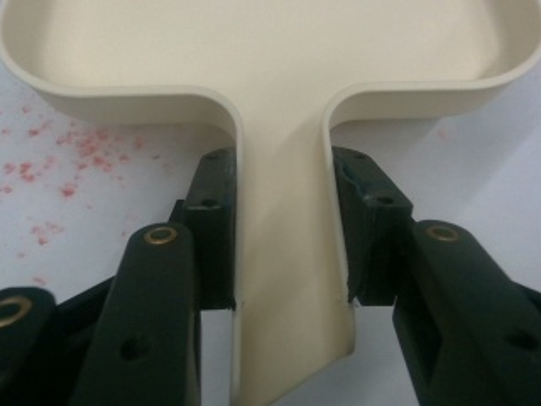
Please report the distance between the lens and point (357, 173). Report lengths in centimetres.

8.9 cm.

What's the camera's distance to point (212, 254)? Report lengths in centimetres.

7.8 cm.

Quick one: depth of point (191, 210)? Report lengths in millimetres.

75 mm.

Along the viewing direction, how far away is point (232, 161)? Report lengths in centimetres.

9.9 cm.

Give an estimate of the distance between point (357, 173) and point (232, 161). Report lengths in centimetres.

3.3 cm.

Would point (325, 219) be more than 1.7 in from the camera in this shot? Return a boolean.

True

